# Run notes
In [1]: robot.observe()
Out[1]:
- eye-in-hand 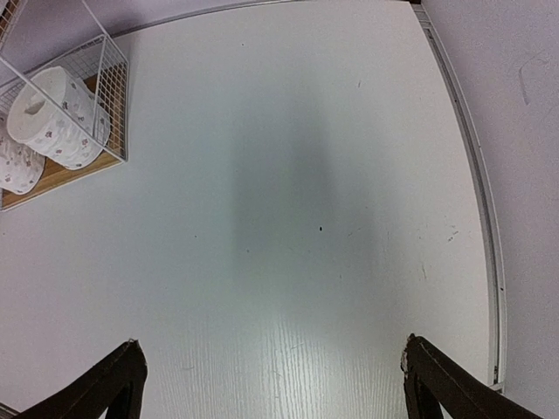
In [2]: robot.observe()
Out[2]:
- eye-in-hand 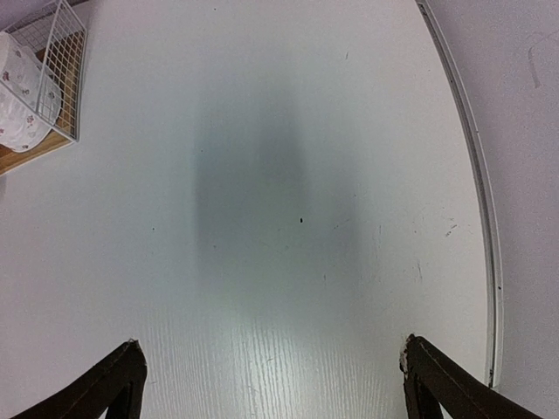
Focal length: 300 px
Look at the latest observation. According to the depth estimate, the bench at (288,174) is 12 inches from the camera.
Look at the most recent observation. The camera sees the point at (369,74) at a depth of 13 inches.
